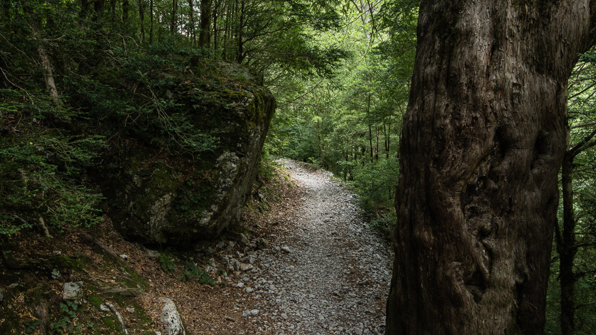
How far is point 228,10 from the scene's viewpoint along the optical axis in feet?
32.5

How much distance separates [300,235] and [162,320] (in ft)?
16.9

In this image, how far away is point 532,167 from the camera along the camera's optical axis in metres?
3.79

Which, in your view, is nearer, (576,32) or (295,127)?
(576,32)

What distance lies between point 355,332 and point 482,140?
3696 millimetres

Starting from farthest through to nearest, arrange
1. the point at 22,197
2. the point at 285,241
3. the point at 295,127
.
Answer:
the point at 295,127, the point at 285,241, the point at 22,197

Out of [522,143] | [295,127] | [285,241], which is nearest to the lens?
[522,143]

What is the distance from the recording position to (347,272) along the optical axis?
285 inches

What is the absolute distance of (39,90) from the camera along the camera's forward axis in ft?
12.6

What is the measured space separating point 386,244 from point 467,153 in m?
6.04

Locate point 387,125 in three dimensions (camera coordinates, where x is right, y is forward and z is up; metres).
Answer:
(4.05, 14.34, 1.87)

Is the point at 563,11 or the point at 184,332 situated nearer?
the point at 563,11

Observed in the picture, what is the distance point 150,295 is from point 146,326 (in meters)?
0.67

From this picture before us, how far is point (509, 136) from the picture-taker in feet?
11.8

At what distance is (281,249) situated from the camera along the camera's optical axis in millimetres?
8101

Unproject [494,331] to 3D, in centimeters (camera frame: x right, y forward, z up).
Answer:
(233, 362, -196)

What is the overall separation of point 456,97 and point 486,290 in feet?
7.57

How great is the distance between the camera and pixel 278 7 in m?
9.37

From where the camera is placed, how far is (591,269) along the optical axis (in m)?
4.72

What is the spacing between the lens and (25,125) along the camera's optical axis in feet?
14.0

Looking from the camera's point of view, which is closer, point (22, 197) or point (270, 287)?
point (22, 197)

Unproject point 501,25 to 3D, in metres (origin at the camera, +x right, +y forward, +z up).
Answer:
(2.31, 3.69, 1.60)

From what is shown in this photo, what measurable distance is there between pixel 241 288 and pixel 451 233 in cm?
437
